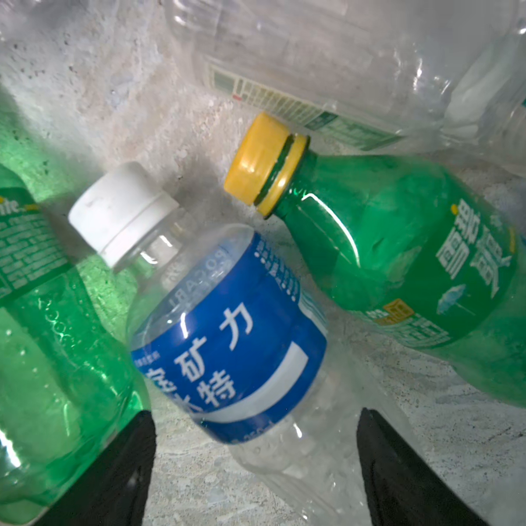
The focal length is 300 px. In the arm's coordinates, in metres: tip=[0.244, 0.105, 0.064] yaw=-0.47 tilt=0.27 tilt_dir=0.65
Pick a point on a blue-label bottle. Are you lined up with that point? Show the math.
Blue-label bottle: pixel (232, 328)
Where the gripper would land: (250, 427)
Gap right in the image ≈ -0.005 m
Gap up in the image ≈ 0.034 m
Image right, in the arm's axes = (cos(yaw), sin(yaw)) = (cos(-0.47), sin(-0.47)) = (0.892, -0.453)
Image up, in the arm's axes = (-sin(yaw), cos(yaw)) = (0.453, 0.892)
Move = gap right * image right + gap up * image up = -0.005 * (0.892, -0.453) + 0.034 * (0.453, 0.892) = (0.011, 0.033) m
Target = tip + move = (0.244, 0.105) + (0.011, 0.033) = (0.255, 0.138) m
Length of the move = sqrt(0.011^2 + 0.033^2) = 0.035 m
Lined up (within 0.02 m)? 0.035 >= 0.02, so no
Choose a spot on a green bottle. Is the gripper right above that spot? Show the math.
Green bottle: pixel (414, 273)
Where the gripper would land: (250, 427)
Gap right in the image ≈ 0.052 m
Gap up in the image ≈ 0.046 m
Image right, in the arm's axes = (cos(yaw), sin(yaw)) = (cos(-0.47), sin(-0.47)) = (0.892, -0.453)
Image up, in the arm's axes = (-sin(yaw), cos(yaw)) = (0.453, 0.892)
Move = gap right * image right + gap up * image up = 0.052 * (0.892, -0.453) + 0.046 * (0.453, 0.892) = (0.067, 0.017) m
Target = tip + move = (0.244, 0.105) + (0.067, 0.017) = (0.311, 0.122) m
Length of the move = sqrt(0.067^2 + 0.017^2) = 0.069 m
Lined up (within 0.02 m)? 0.069 >= 0.02, so no
